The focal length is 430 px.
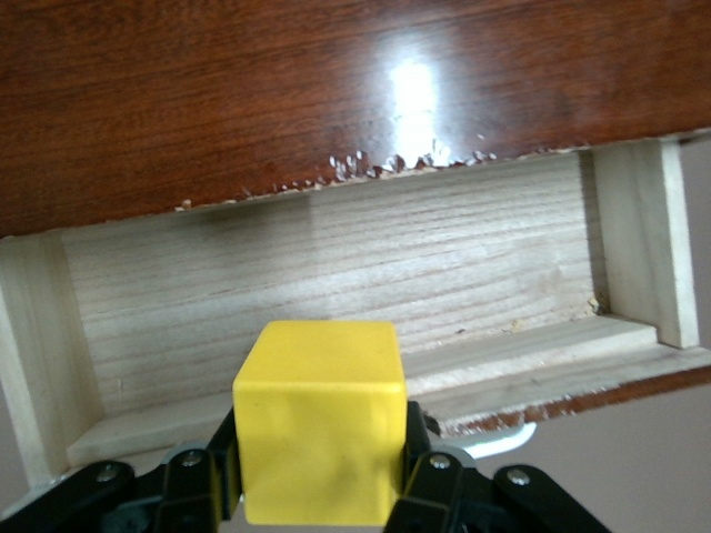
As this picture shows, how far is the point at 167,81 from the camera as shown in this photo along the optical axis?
152 millimetres

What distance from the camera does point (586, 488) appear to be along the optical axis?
1.300ft

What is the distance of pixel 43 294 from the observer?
0.211 metres

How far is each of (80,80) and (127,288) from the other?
12.2 centimetres

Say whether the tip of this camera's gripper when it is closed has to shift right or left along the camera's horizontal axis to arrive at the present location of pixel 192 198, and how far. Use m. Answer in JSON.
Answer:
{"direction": "left", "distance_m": 0.048}

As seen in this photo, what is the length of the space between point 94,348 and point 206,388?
65mm

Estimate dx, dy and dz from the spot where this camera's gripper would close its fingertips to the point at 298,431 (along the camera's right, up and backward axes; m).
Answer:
(-0.007, 0.012, 0.038)

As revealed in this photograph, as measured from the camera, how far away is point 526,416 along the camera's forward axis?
192 millimetres

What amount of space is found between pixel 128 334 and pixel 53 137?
12.6 centimetres

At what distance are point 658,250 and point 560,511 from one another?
18.2 centimetres

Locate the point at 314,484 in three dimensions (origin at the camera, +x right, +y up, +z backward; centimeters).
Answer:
(-1.3, -6.6, -13.0)

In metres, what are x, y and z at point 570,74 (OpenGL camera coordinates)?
(0.083, 0.076, -0.167)

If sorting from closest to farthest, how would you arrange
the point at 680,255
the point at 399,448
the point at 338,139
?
the point at 399,448
the point at 338,139
the point at 680,255

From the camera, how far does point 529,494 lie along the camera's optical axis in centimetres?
10.0

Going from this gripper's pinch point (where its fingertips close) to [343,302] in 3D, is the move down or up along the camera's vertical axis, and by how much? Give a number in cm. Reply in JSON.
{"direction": "up", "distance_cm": 4.0}

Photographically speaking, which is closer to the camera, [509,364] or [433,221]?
[509,364]

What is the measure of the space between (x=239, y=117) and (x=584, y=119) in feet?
0.436

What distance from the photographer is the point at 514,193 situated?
0.255m

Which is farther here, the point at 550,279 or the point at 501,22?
the point at 550,279

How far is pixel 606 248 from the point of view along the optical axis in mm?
259

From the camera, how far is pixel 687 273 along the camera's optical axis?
217 millimetres

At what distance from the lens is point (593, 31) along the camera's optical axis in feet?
0.549

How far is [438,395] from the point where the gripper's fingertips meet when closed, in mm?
70

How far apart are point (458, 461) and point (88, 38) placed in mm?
182

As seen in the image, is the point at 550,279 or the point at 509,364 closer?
the point at 509,364

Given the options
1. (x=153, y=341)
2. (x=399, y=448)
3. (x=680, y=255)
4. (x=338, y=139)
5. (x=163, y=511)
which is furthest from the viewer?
(x=153, y=341)

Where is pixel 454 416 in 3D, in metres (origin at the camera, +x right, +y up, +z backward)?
(0.043, -0.067, -0.193)
